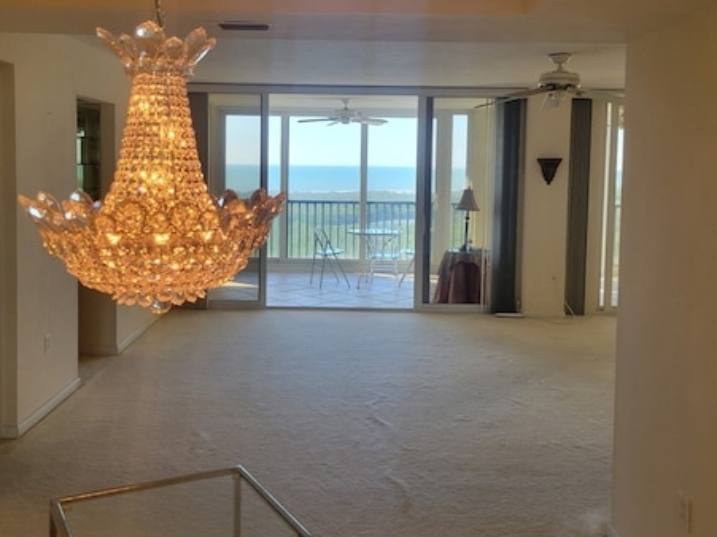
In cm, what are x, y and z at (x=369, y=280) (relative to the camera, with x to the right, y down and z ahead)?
(15, 15, 942)

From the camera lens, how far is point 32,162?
154 inches

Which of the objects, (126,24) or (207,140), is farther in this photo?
(207,140)

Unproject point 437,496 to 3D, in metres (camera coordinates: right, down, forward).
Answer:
(0.36, 1.04, 3.31)

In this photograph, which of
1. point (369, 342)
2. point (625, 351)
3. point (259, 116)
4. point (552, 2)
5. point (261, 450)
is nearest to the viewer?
point (552, 2)

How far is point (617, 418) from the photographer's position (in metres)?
2.94

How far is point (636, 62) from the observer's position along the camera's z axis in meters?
2.71

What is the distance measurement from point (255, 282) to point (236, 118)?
5.62ft

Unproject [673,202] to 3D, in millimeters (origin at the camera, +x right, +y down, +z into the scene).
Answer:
(1068, -225, 2411)

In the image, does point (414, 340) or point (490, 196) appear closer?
point (414, 340)

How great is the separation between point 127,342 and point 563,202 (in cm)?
435

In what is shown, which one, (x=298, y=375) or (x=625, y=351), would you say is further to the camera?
(x=298, y=375)

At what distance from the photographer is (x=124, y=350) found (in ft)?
18.8

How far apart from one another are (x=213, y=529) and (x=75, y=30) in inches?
74.3

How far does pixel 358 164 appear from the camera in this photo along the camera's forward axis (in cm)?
990

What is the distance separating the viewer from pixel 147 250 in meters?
1.34

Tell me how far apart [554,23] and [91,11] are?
1571mm

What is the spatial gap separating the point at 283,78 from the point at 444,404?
355cm

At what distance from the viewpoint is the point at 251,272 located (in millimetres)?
7476

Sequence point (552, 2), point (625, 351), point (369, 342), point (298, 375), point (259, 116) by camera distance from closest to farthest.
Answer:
point (552, 2) < point (625, 351) < point (298, 375) < point (369, 342) < point (259, 116)

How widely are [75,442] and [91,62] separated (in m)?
2.63

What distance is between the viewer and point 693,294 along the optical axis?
7.49 feet

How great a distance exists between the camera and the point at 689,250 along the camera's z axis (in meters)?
2.30
